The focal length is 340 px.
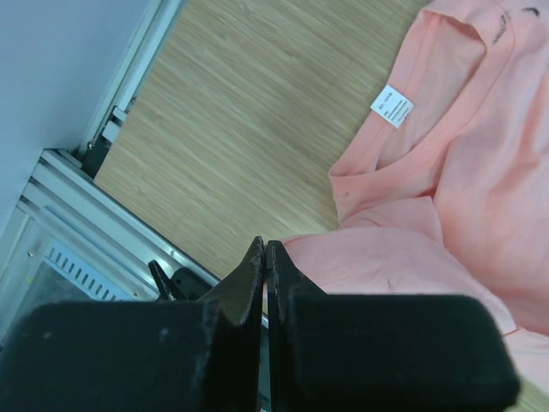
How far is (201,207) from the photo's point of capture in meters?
0.377

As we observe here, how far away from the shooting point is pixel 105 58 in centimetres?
37.6

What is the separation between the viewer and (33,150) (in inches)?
15.15

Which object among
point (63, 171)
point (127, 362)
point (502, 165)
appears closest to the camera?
point (127, 362)

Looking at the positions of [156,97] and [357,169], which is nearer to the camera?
[357,169]

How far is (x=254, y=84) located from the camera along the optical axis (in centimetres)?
34.0

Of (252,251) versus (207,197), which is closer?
(252,251)

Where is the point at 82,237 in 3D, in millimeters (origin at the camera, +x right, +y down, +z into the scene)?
(-237, 36, 412)

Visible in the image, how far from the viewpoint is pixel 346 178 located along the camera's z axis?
1.070ft

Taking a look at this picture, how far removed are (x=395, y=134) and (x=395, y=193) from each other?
5.7 cm

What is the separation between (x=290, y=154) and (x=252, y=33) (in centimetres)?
12.5

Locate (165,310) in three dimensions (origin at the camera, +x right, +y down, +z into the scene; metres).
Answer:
(-0.011, 0.010, 0.034)

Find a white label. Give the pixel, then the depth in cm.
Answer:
[392, 106], 30.9 cm

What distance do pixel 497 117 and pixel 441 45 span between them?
0.272 feet

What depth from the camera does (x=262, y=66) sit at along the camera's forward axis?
33.5 centimetres

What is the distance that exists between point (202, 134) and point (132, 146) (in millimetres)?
87

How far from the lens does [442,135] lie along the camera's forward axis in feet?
1.030

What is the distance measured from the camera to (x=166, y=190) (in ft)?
1.250
